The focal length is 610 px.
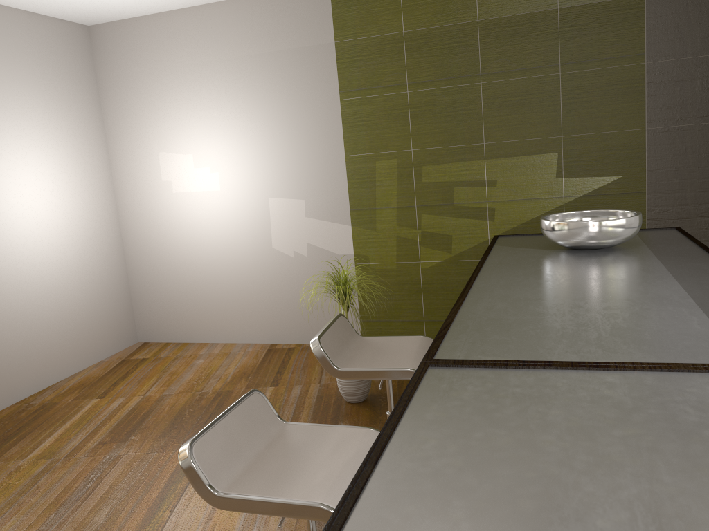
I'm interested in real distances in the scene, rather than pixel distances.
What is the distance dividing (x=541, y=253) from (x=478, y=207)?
249 centimetres

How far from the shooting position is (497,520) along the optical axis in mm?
606

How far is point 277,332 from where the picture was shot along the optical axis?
5.14 meters

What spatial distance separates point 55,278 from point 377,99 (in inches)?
110

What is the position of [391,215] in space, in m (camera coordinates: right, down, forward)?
(0.28, -0.38, 4.65)

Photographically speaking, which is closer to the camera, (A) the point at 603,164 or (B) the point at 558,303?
(B) the point at 558,303

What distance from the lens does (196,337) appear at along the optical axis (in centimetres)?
539

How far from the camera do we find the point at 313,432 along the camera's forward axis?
173 centimetres

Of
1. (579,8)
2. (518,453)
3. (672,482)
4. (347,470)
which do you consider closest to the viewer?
(672,482)

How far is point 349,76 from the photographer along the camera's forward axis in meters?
4.54

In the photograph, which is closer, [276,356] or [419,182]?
[419,182]

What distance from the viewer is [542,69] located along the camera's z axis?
4.13 metres

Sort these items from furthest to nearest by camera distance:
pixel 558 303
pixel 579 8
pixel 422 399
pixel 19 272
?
pixel 19 272
pixel 579 8
pixel 558 303
pixel 422 399

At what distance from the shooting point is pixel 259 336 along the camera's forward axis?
17.1 feet

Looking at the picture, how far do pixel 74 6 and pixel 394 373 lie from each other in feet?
12.9

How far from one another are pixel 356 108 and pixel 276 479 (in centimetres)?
352

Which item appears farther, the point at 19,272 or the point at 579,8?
the point at 19,272

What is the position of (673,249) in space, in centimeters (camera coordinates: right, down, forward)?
(97, -5, 187)

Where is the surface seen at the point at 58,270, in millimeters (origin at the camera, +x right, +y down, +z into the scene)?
(-2276, 40, 4722)

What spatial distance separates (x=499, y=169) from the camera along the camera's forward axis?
171 inches

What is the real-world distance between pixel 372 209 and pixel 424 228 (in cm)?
42

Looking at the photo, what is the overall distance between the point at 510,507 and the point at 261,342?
469 centimetres

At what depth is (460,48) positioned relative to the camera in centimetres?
426
